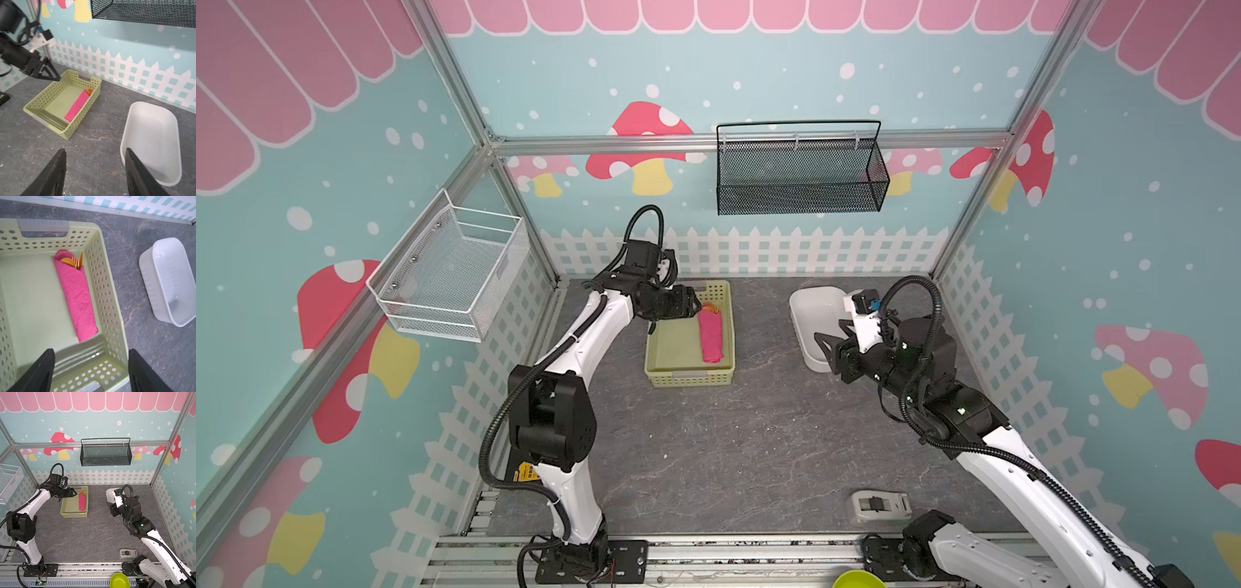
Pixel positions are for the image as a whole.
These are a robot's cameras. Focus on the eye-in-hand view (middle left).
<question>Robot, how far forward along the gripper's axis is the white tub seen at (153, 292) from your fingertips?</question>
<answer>23.9 centimeters forward.</answer>
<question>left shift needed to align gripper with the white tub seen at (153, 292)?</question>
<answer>no</answer>
